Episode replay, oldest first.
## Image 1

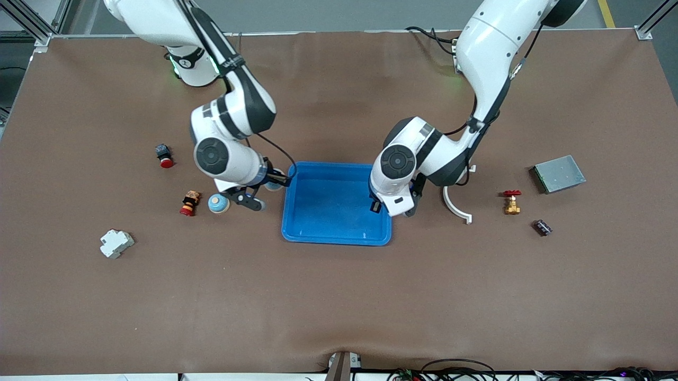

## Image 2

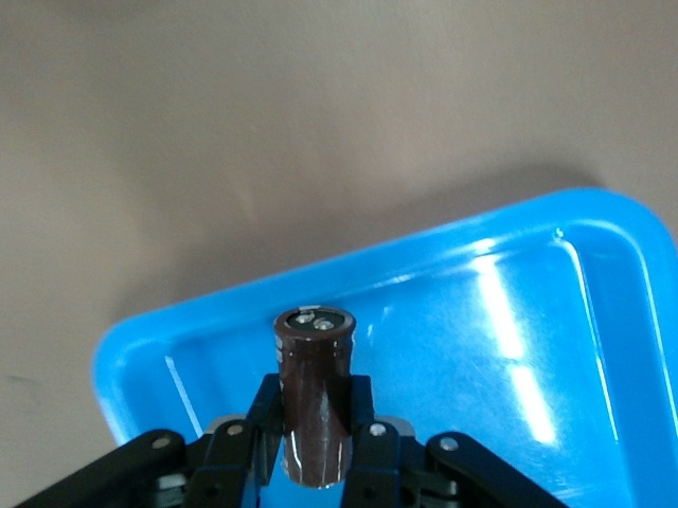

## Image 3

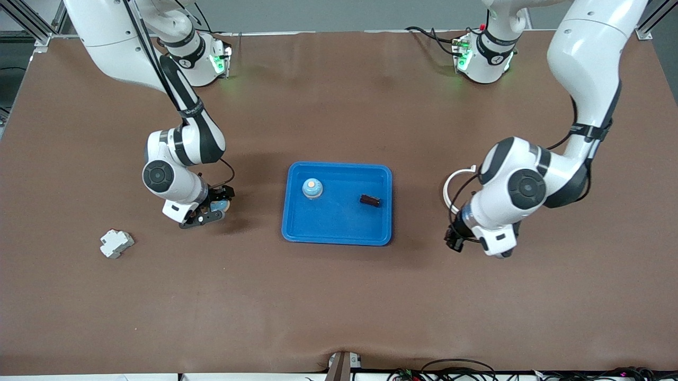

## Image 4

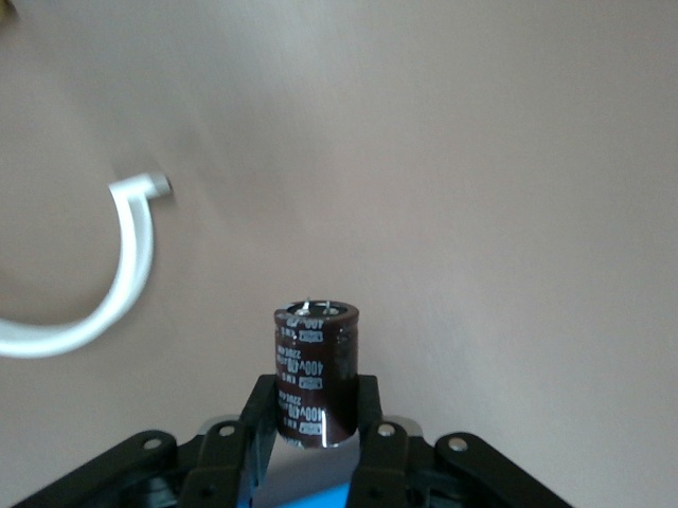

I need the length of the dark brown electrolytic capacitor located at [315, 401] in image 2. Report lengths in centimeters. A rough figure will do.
~7 centimetres

